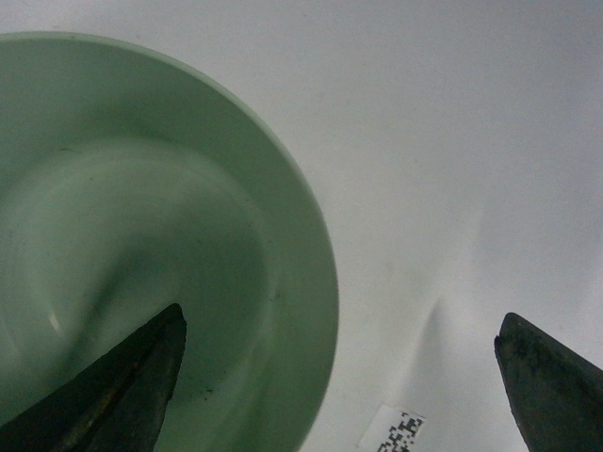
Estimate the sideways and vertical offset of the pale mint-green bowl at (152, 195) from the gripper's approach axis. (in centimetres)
left: 5.9 cm, then up: 2.1 cm
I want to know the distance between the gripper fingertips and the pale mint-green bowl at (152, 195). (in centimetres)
7.2 cm
